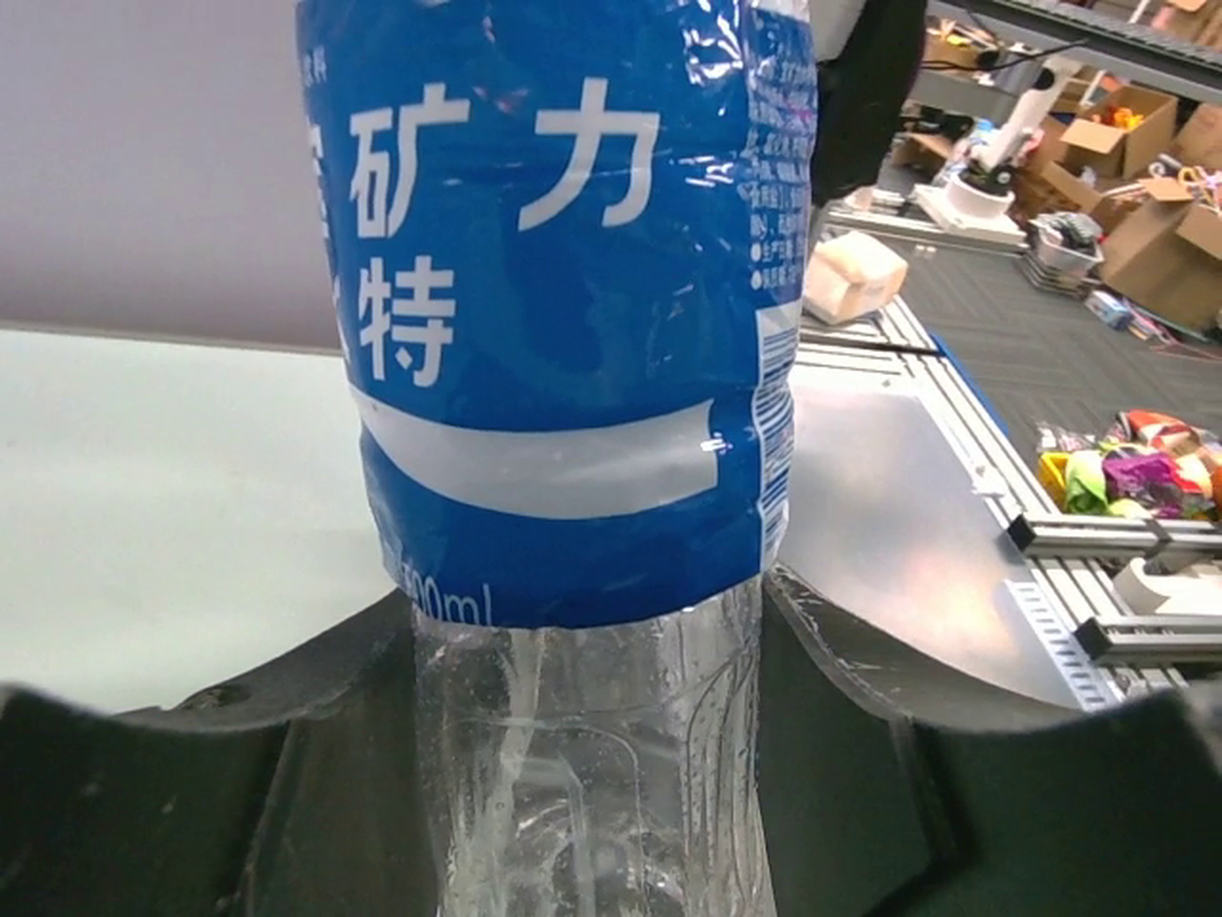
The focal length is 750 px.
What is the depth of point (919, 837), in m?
0.06
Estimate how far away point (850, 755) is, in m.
0.07
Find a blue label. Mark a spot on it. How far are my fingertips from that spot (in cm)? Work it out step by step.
Where the fingertips would meet: at (608, 553), depth ≈ 14.9 cm
Blue label: at (562, 182), depth ≈ 7.4 cm
Ahead = object depth - fingertip depth = 7.4 - 14.9 = -7.5 cm
Right of the fingertips ≈ -0.4 cm
Down from the fingertips ≈ -4.6 cm
Straight-line distance = √(ahead² + right² + down²) = √((-7.5)² + (-0.4)² + (-4.6)²) = 8.8 cm
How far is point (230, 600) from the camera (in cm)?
51.5
